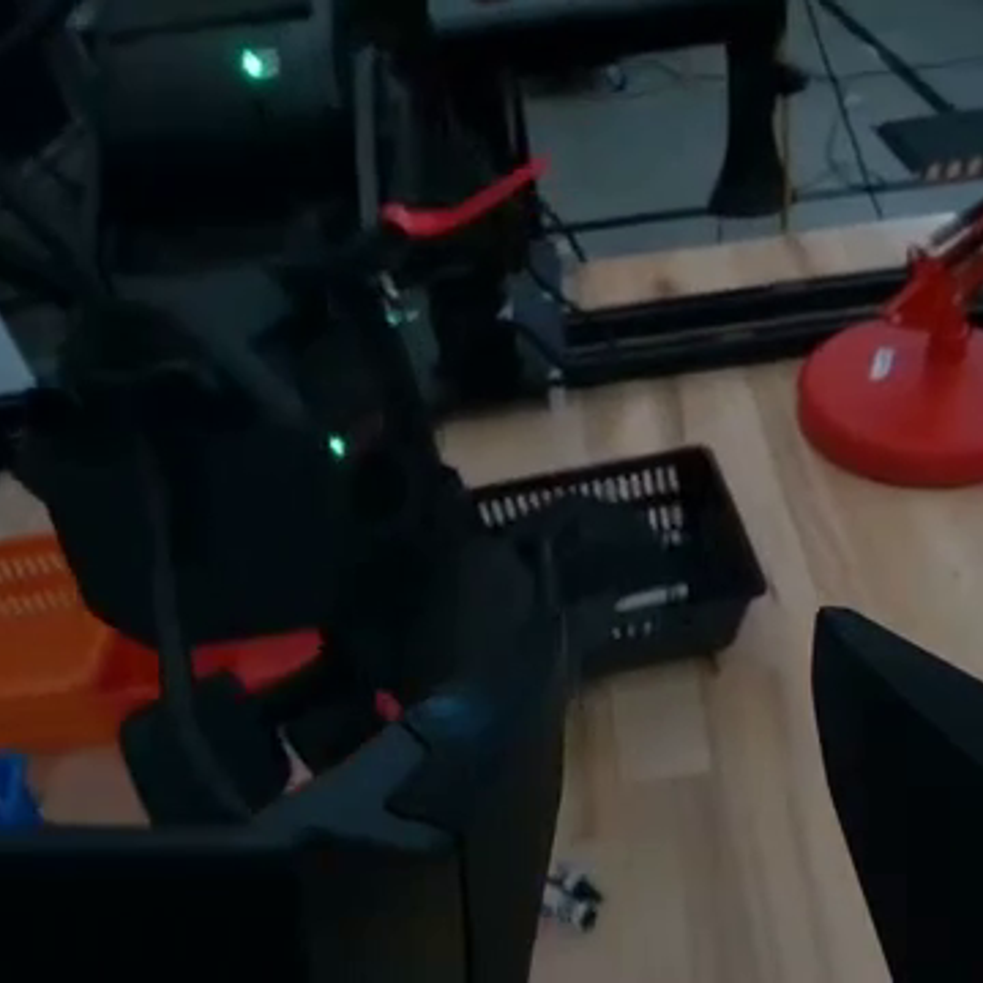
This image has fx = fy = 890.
Question: The black basket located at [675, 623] closer than 100 mm to the fingertips?
[a] Yes [b] No
Answer: b

